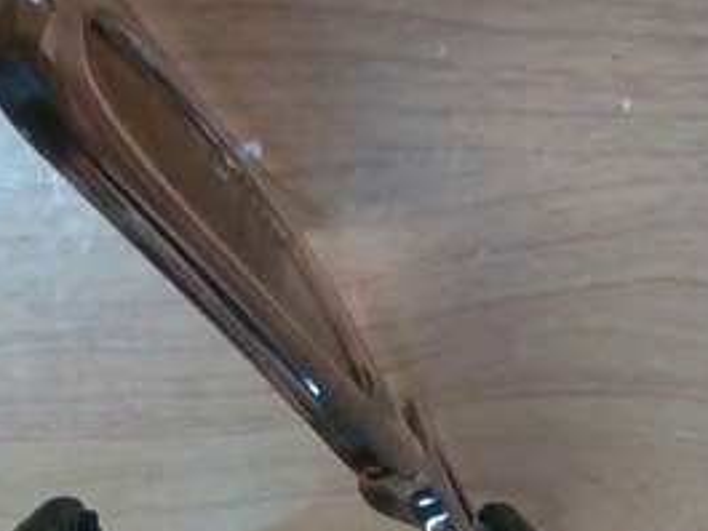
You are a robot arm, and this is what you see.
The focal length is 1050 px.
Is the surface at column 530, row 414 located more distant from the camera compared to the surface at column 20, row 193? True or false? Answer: True
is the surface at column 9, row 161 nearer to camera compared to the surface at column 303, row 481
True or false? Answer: True
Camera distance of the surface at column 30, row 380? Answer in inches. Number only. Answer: 5.6
